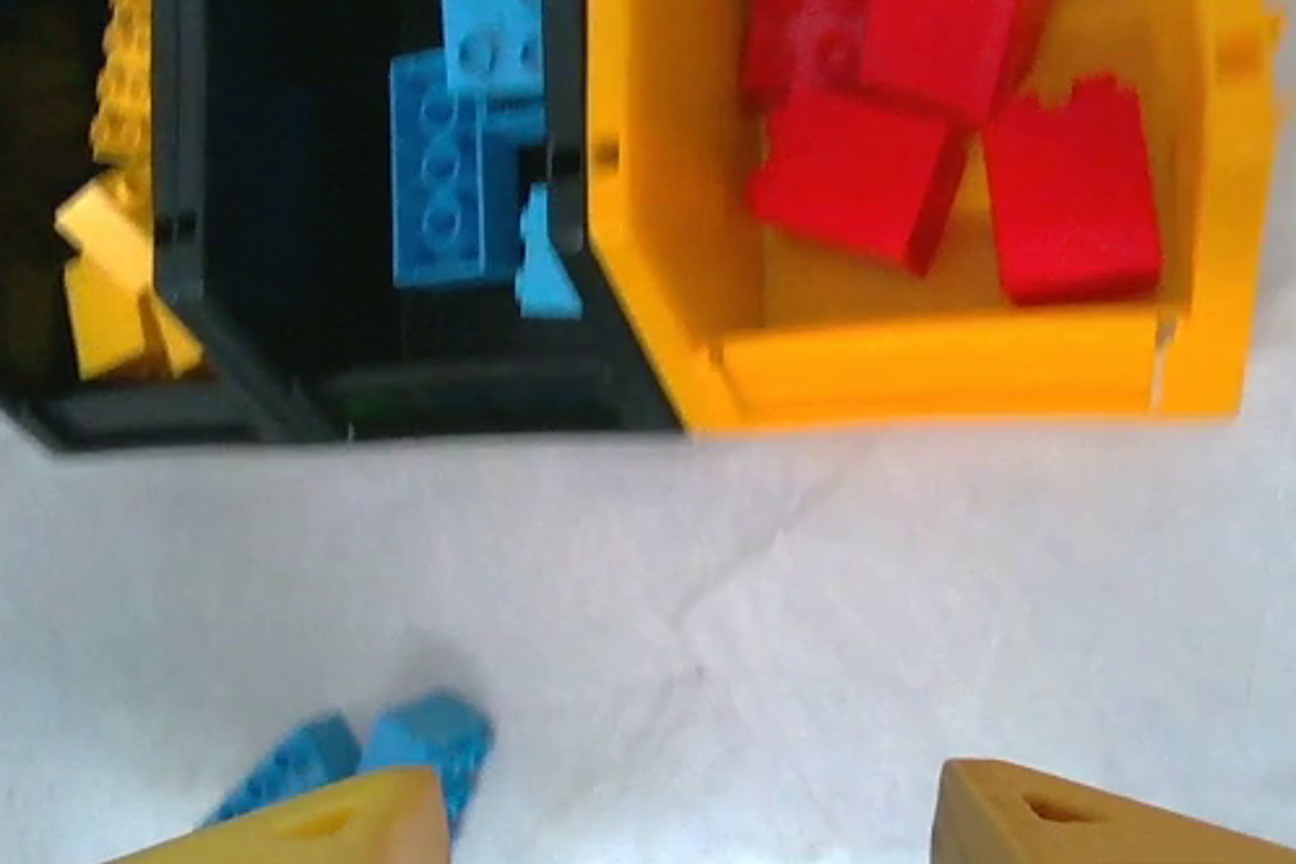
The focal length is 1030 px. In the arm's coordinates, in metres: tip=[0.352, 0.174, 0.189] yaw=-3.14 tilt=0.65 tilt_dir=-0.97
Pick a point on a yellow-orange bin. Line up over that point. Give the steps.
Yellow-orange bin: pixel (729, 339)
Going straight down, the gripper lands at: (966, 617)
Gap right in the image: about -0.044 m
Gap up in the image: about 0.066 m
Image right, in the arm's axes = (cos(yaw), sin(yaw)) = (cos(-3.14), sin(-3.14)) = (-1.000, -0.002)
Image up, in the arm's axes = (-sin(yaw), cos(yaw)) = (0.002, -1.000)
Move = gap right * image right + gap up * image up = -0.044 * (-1.000, -0.002) + 0.066 * (0.002, -1.000) = (0.044, -0.066) m
Target = tip + move = (0.352, 0.174) + (0.044, -0.066) = (0.396, 0.108) m
Length of the move = sqrt(0.044^2 + (-0.066)^2) = 0.079 m
Already lined up (within 0.02 m)? 0.079 >= 0.02, so no
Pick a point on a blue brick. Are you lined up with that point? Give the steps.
Blue brick: pixel (454, 173)
Going straight down, the gripper lands at: (966, 617)
Gap right in the image: about -0.133 m
Gap up in the image: about 0.123 m
Image right, in the arm's axes = (cos(yaw), sin(yaw)) = (cos(-3.14), sin(-3.14)) = (-1.000, -0.002)
Image up, in the arm's axes = (-sin(yaw), cos(yaw)) = (0.002, -1.000)
Move = gap right * image right + gap up * image up = -0.133 * (-1.000, -0.002) + 0.123 * (0.002, -1.000) = (0.133, -0.123) m
Target = tip + move = (0.352, 0.174) + (0.133, -0.123) = (0.485, 0.051) m
Length of the move = sqrt(0.133^2 + (-0.123)^2) = 0.181 m
Lined up (within 0.02 m)? 0.181 >= 0.02, so no
